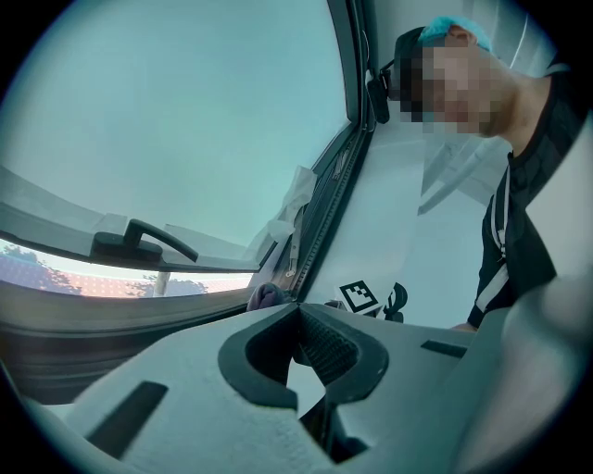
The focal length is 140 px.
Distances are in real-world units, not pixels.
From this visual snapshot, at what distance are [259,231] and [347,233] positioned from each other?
311 mm

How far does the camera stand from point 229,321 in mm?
76

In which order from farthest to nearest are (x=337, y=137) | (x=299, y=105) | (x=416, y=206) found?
(x=337, y=137)
(x=416, y=206)
(x=299, y=105)

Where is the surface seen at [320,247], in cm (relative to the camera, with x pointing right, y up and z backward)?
(8.2, -4.5, -47.9)

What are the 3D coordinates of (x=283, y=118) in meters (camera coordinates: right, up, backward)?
(-0.035, 0.299, -0.296)

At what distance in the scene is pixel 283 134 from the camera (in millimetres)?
331

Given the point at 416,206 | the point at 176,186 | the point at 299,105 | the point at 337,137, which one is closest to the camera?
the point at 176,186

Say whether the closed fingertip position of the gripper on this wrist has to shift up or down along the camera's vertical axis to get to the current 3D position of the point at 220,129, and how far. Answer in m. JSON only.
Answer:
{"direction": "up", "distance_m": 0.252}

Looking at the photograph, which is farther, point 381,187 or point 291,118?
point 381,187

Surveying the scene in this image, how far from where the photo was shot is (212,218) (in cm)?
29.7

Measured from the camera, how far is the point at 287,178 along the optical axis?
0.441 metres

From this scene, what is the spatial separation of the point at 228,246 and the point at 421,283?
716mm

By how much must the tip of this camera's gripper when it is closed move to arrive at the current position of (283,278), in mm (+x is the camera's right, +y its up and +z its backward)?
(-57, -106, -386)

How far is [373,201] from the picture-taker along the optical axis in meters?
0.486

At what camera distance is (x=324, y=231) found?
1.537ft

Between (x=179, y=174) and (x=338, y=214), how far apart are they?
18.59 inches

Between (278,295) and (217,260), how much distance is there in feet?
0.722

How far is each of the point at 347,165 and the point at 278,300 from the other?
20.35 inches

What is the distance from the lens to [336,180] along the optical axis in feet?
1.657

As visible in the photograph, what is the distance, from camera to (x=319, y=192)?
535 mm

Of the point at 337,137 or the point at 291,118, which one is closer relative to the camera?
the point at 291,118

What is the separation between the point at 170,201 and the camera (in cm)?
20.0

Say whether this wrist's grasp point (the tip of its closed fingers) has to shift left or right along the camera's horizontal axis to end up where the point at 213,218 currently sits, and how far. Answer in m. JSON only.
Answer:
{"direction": "left", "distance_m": 0.202}

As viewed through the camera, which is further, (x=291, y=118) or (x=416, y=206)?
(x=416, y=206)

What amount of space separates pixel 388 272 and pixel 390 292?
67mm

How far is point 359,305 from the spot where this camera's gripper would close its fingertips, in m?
0.136

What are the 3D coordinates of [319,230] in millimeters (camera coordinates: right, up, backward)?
(76, 16, -464)
